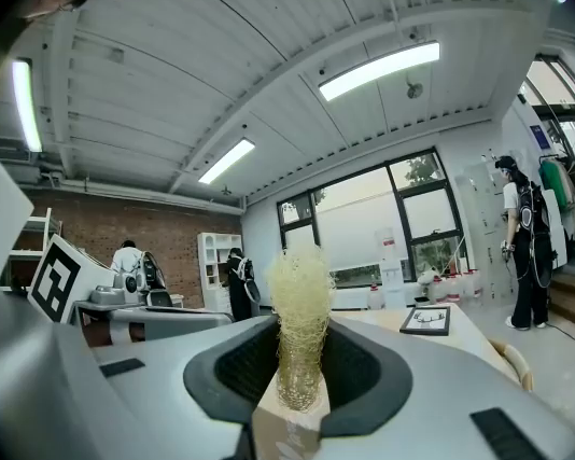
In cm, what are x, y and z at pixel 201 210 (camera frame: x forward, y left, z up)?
(366.3, 204.6, 47.1)

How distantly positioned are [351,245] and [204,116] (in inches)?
123.92

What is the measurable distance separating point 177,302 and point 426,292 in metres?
3.859

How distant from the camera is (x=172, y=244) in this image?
297.5cm

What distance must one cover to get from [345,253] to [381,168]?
181.4cm

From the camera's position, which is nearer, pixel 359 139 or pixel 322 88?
pixel 322 88

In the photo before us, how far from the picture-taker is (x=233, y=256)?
3014mm

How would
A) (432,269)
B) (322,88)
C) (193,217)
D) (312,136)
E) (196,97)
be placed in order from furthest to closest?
(193,217), (312,136), (432,269), (196,97), (322,88)

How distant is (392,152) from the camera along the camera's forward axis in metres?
2.503

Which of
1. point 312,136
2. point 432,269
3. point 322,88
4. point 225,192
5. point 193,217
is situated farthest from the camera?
point 193,217

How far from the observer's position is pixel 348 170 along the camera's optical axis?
3.021m

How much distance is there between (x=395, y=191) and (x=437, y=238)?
110.5cm

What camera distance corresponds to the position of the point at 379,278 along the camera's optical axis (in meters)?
2.600

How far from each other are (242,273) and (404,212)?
3059 mm

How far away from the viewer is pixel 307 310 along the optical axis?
0.080 meters

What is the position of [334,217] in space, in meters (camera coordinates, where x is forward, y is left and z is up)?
(3.235, -0.958, 0.270)

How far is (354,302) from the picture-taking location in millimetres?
2472

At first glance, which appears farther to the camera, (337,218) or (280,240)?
(280,240)

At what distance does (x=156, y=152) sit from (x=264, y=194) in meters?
2.404

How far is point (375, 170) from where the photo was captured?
2807 mm

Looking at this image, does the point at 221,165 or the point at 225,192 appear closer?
the point at 221,165

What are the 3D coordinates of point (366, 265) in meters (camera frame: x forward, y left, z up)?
(2.767, -1.466, -0.658)

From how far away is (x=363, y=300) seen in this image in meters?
2.388
